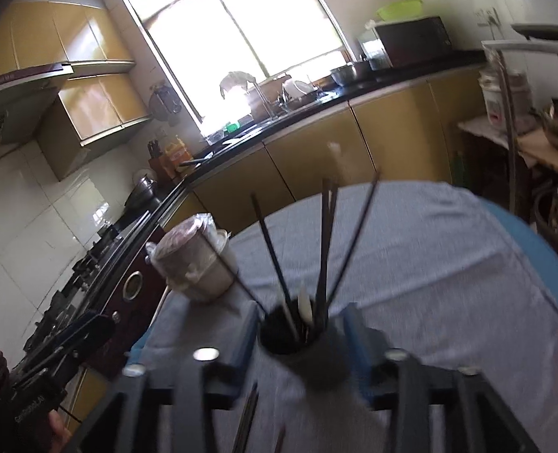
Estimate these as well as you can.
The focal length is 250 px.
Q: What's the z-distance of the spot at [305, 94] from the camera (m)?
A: about 1.152 m
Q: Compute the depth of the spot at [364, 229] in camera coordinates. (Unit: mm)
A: about 459 mm
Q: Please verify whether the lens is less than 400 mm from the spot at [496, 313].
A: yes
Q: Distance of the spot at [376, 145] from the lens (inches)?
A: about 41.4 in
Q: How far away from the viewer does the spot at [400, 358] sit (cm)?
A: about 6.9 cm
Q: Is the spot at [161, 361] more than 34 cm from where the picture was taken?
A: yes
